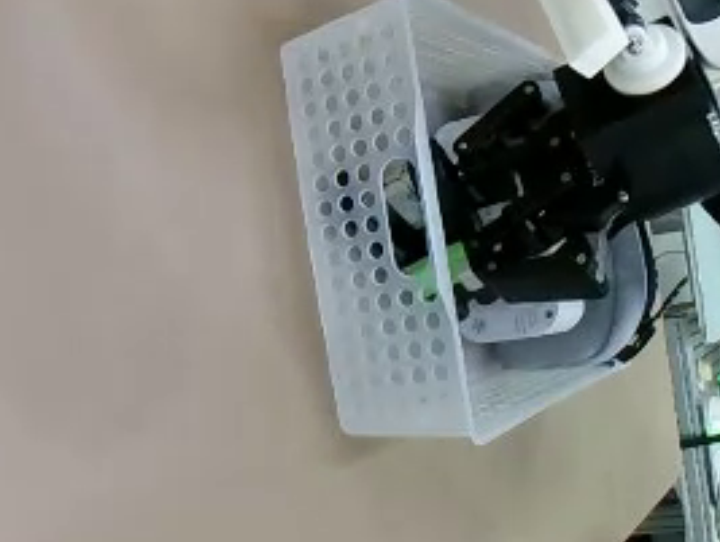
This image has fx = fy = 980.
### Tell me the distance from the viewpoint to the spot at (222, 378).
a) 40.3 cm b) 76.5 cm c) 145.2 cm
a) 40.3 cm

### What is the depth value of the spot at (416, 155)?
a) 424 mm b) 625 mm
a) 424 mm

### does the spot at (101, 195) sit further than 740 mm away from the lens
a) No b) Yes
a) No

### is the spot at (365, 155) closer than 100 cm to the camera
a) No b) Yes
b) Yes

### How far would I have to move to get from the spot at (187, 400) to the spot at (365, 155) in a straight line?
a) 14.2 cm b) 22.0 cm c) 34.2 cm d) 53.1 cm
a) 14.2 cm

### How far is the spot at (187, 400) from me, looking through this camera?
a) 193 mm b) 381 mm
b) 381 mm

